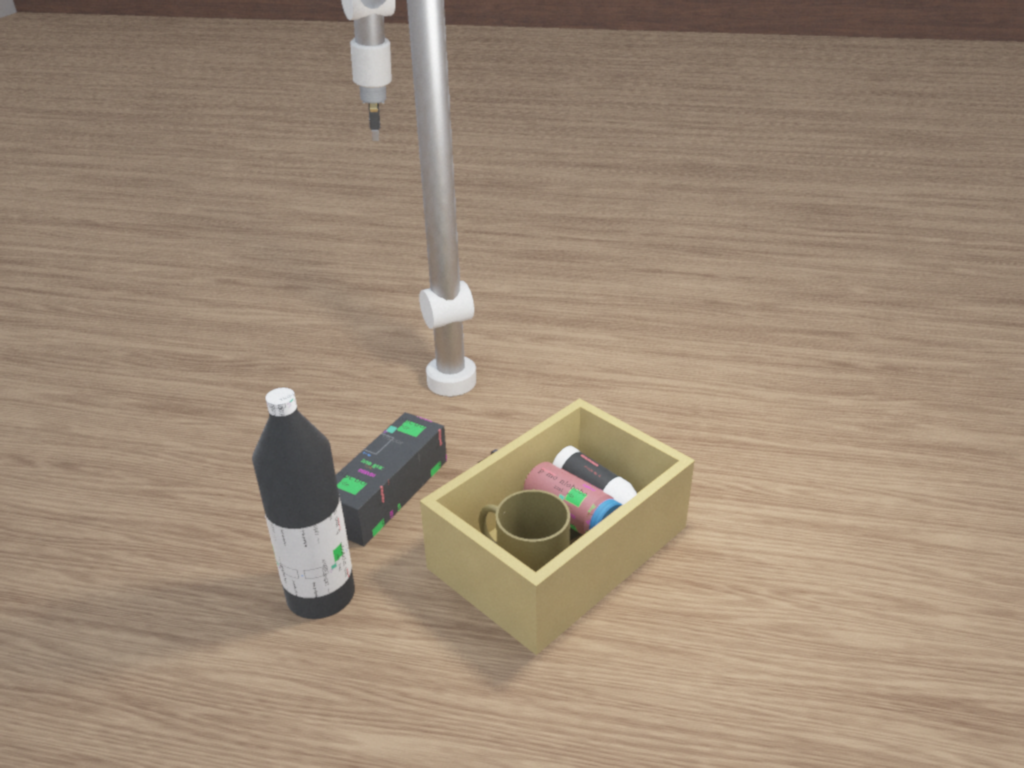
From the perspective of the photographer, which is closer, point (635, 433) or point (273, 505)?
point (273, 505)

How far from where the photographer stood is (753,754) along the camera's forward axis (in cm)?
93.3

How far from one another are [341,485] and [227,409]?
14.65 inches

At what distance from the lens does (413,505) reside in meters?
1.260

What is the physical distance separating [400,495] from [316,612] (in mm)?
217

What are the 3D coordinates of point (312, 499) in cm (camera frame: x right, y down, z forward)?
(-22.5, 13.0, 98.9)

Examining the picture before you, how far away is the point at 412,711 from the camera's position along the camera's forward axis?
3.226 feet

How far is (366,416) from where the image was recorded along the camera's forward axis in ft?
4.715

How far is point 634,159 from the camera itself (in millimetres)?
2364

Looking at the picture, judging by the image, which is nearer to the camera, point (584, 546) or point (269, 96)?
point (584, 546)

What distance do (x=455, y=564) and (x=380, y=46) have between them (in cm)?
84.7

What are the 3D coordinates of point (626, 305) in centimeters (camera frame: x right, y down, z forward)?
(22.5, -15.4, 172.1)

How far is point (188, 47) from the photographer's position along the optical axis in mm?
3432

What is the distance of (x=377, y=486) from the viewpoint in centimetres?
119.0

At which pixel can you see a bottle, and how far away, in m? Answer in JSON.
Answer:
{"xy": [303, 510], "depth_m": 0.991}

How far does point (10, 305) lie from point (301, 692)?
1192mm

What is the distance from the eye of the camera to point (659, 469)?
1.183 m

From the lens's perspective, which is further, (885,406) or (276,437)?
(885,406)
